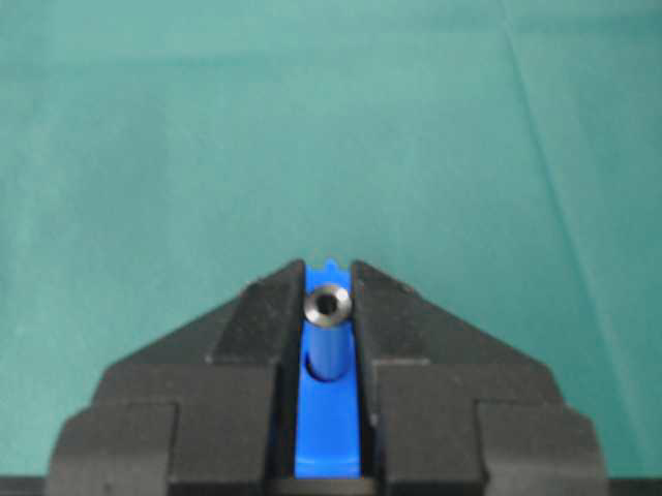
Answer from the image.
1. what depth is the shaft at
[centimetres] Tell me briefly.
About 15.6 centimeters from the camera.
